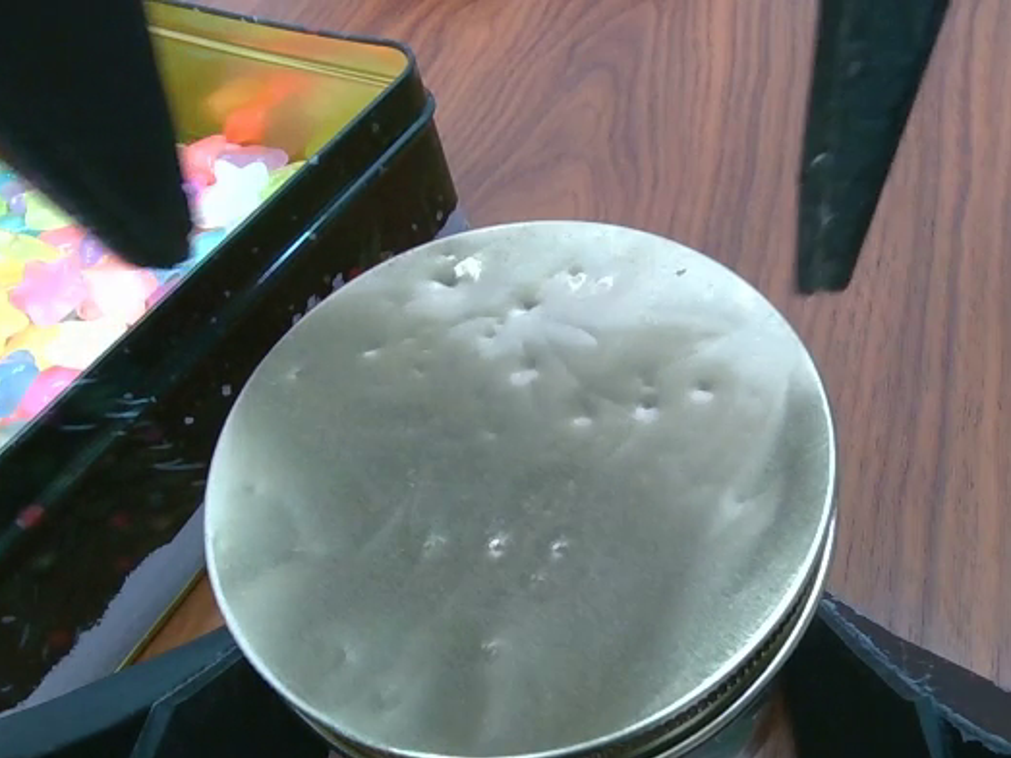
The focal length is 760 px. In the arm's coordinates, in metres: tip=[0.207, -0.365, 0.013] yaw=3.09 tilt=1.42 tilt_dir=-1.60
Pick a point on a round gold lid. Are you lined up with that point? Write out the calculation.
Round gold lid: pixel (522, 484)
Going straight down, the gripper lands at: (568, 594)
Gap right in the image ~ 0.006 m (measured in the arm's xy plane; from this camera angle, the point appears left of the landing spot)
Gap up in the image ~ -0.013 m (measured in the arm's xy plane; from this camera angle, the point appears above the landing spot)
Image right, in the arm's axes = (cos(yaw), sin(yaw)) = (cos(3.09), sin(3.09)) = (-0.999, 0.052)
Image up, in the arm's axes = (-sin(yaw), cos(yaw)) = (-0.052, -0.999)
Move = gap right * image right + gap up * image up = 0.006 * (-0.999, 0.052) + (-0.013) * (-0.052, -0.999) = (-0.005, 0.013) m
Target = tip + move = (0.207, -0.365) + (-0.005, 0.013) = (0.202, -0.352) m
Distance to move = sqrt((-0.005)**2 + 0.013**2) = 0.014 m
Lined up (within 0.02 m)? 0.014 < 0.02, so yes
